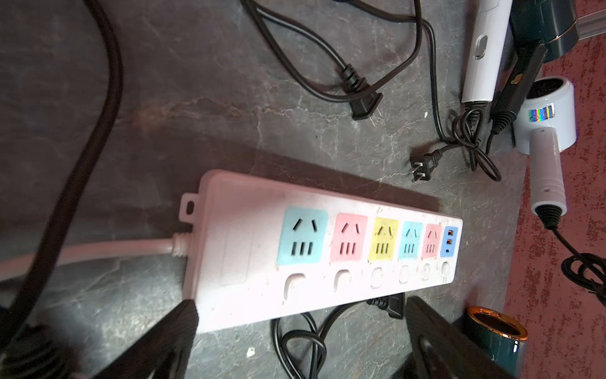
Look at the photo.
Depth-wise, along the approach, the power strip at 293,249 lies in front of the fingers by 41 millimeters.
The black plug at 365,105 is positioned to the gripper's right.
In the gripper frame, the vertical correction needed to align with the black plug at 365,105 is 65 millimeters up.
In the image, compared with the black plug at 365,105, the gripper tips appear lower.
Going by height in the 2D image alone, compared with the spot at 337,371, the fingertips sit higher.
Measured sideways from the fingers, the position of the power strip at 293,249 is 5 millimeters to the left.
